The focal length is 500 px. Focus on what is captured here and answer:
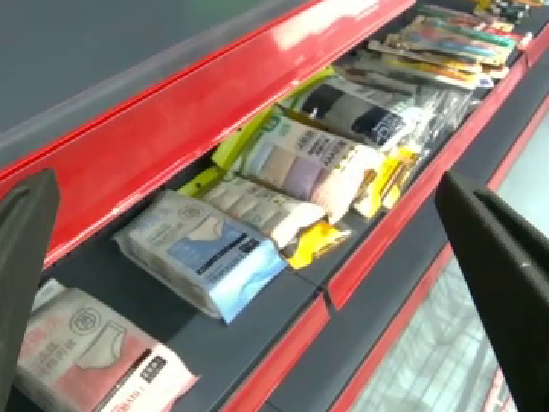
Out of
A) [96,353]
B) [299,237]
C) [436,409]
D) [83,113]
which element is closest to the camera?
[83,113]

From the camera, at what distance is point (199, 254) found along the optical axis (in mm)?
639

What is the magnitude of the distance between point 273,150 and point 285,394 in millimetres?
475

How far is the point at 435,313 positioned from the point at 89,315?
3.074 ft

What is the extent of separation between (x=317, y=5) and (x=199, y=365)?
1.376 ft

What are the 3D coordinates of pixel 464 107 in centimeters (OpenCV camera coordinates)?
(35.2, -18.4, 99.4)

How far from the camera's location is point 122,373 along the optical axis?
51.5 cm

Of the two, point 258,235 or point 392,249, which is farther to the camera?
point 392,249

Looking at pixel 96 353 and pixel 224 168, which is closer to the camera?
pixel 96 353

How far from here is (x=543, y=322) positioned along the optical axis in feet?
0.326

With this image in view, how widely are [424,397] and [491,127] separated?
34.16 inches

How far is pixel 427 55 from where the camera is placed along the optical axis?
1.110 m

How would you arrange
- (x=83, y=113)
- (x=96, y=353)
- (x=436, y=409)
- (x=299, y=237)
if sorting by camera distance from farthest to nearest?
(x=436, y=409) → (x=299, y=237) → (x=96, y=353) → (x=83, y=113)

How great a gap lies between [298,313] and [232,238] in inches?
5.00

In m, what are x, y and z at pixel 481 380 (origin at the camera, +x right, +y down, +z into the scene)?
(0.453, 0.388, 1.176)

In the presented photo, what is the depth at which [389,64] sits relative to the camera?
1.061 m

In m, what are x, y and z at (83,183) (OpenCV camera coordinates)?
(-0.077, -0.009, 0.194)

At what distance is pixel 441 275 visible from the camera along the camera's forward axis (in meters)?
1.360

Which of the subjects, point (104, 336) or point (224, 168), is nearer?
point (104, 336)

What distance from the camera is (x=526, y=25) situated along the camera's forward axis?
1.301 m

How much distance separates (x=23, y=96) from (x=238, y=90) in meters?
0.106

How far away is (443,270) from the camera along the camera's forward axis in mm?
1366

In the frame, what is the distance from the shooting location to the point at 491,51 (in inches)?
44.20
